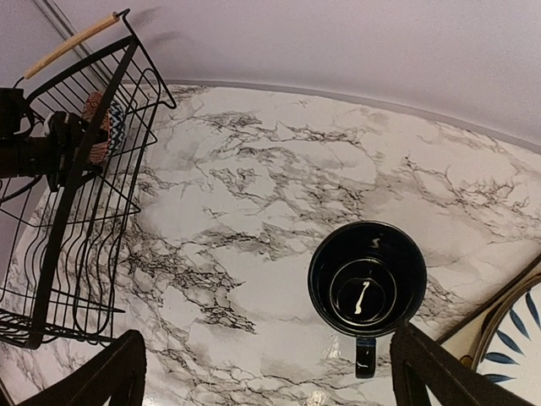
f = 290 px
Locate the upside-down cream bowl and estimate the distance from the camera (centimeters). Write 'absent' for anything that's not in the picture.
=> absent
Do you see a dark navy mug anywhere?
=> Yes.
